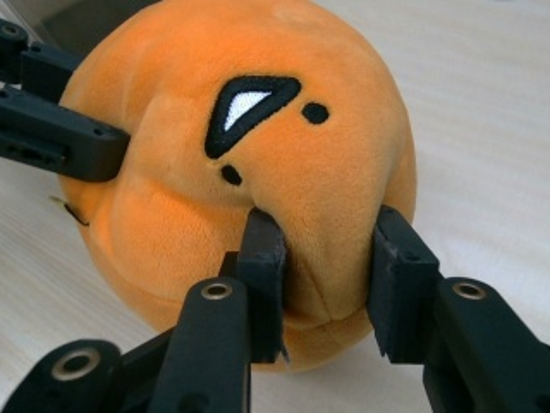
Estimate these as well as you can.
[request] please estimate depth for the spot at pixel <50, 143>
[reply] Maybe 4.3 inches.
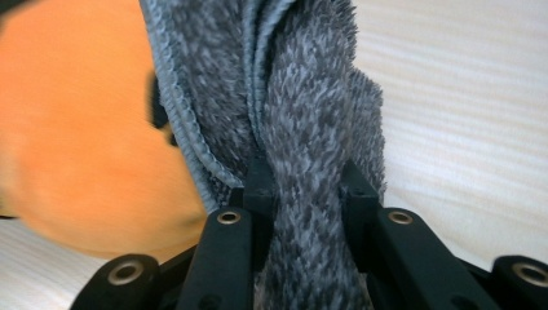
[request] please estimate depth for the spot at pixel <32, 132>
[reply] Maybe 3.7 inches.
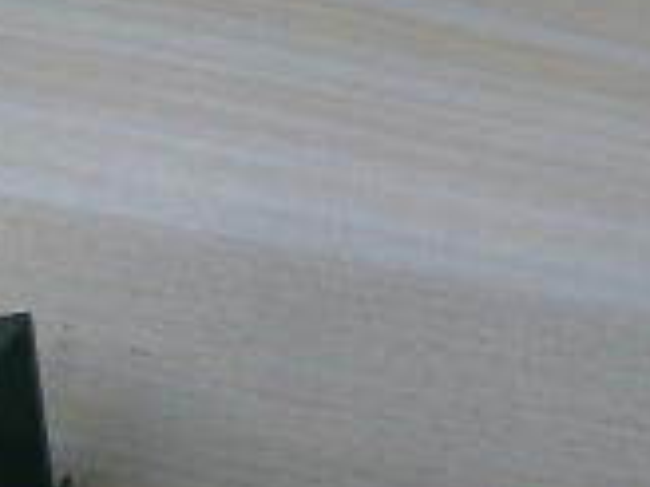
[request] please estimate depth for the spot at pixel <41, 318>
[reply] Maybe 4.3 inches.
